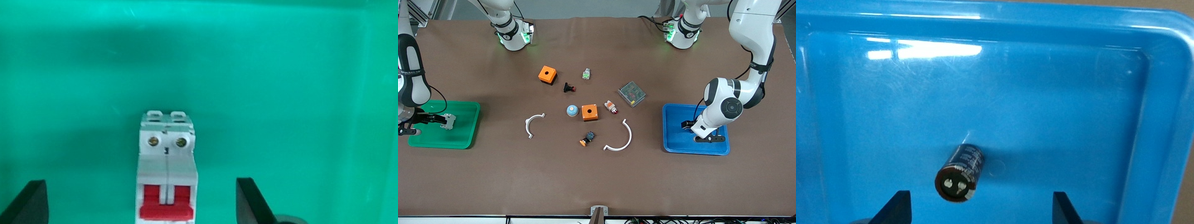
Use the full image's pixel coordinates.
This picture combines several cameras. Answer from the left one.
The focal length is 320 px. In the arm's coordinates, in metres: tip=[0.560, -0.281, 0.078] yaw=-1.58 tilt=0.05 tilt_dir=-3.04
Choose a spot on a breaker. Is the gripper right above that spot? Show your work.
Breaker: pixel (167, 177)
Going straight down, the gripper lands at: (144, 151)
Gap right in the image ≈ 0.014 m
Gap up in the image ≈ -0.009 m
Image right, in the arm's axes = (cos(yaw), sin(yaw)) = (cos(-1.58), sin(-1.58)) = (-0.009, -1.000)
Image up, in the arm's axes = (-sin(yaw), cos(yaw)) = (1.000, -0.009)
Move = gap right * image right + gap up * image up = 0.014 * (-0.009, -1.000) + (-0.009) * (1.000, -0.009) = (-0.009, -0.014) m
New position = tip + move = (0.560, -0.281) + (-0.009, -0.014) = (0.551, -0.295) m
Distance to move = sqrt((-0.009)^2 + (-0.014)^2) = 0.017 m
Lined up (within 0.02 m)? 0.017 < 0.02, so yes
